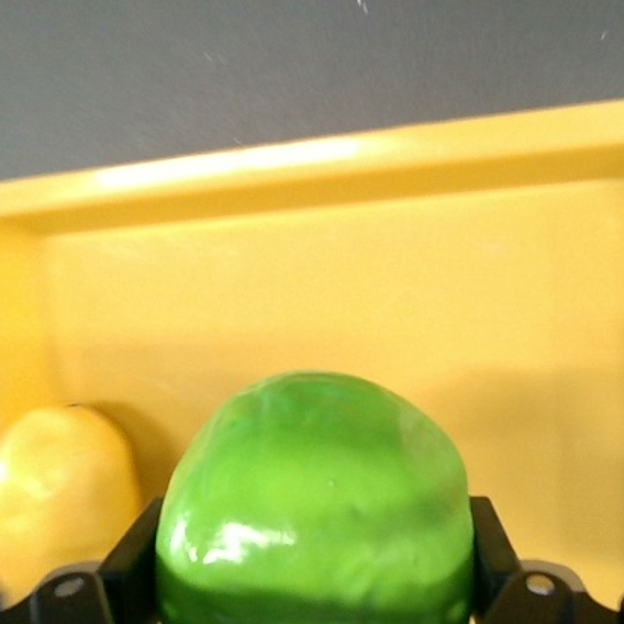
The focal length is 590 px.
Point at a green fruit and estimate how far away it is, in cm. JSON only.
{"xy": [314, 523], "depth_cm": 11.6}
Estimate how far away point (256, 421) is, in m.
0.130
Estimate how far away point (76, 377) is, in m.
0.291
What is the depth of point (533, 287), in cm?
23.4
